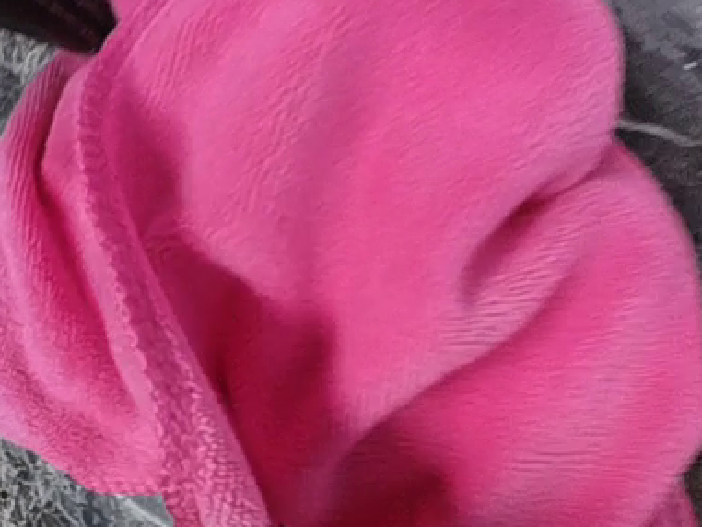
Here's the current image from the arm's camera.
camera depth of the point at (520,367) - 107 millimetres
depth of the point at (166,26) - 119 millimetres
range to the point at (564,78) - 108 millimetres
